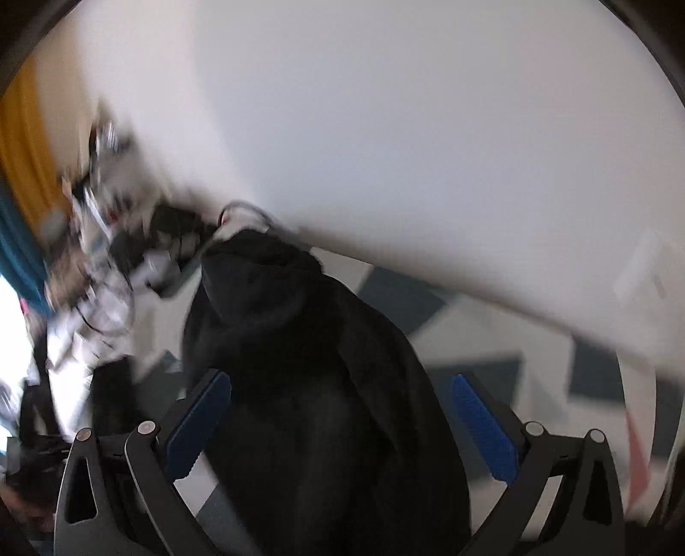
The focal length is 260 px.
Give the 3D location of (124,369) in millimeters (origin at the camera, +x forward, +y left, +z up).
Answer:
(277, 311, -116)

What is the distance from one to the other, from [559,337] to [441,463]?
0.184 metres

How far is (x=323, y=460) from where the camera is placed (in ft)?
0.592

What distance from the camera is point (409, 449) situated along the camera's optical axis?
17.4 centimetres

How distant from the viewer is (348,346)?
0.768 ft

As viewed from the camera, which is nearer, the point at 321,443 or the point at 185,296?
the point at 321,443

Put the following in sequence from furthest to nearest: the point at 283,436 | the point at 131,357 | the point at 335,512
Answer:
the point at 131,357, the point at 283,436, the point at 335,512

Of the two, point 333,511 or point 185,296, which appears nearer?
point 333,511

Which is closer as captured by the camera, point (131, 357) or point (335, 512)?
point (335, 512)

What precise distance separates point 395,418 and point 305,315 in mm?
128

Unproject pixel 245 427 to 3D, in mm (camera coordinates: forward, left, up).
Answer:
(210, 86, -128)

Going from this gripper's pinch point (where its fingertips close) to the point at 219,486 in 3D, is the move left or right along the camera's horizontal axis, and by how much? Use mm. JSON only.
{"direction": "left", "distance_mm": 111}

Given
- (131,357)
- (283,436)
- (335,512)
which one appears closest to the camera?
(335,512)

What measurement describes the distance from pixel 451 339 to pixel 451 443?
102 mm

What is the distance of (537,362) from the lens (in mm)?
201

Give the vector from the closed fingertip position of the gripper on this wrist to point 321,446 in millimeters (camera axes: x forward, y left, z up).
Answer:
(60, 15, -93)

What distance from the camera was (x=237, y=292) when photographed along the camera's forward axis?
0.268m

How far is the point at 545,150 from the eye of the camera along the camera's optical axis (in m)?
0.134

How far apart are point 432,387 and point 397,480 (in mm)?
90

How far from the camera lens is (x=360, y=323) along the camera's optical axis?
24.4 cm

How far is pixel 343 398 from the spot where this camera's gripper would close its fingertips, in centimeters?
10.3

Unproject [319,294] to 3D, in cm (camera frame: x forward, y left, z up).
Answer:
(26.5, 1.9, -0.5)

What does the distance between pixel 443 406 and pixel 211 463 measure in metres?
0.224

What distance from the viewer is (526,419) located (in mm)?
171

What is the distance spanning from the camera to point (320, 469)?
0.577 feet

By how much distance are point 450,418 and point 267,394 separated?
16.7 centimetres
